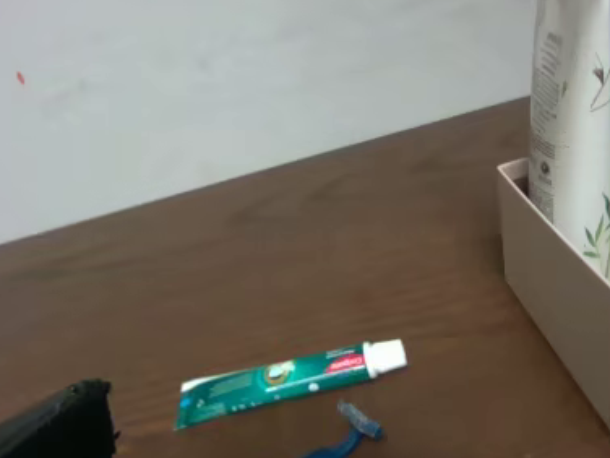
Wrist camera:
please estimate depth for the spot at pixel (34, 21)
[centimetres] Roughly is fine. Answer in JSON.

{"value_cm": 52}

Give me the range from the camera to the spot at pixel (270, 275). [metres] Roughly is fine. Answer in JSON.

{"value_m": 0.44}

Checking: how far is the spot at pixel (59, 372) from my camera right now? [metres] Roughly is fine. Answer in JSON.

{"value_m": 0.41}

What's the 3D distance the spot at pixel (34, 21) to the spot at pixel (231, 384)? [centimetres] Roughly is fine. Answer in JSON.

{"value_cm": 41}

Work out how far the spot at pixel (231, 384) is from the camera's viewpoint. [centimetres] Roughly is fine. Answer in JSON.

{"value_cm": 33}

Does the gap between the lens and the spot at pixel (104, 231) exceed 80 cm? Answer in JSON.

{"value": false}

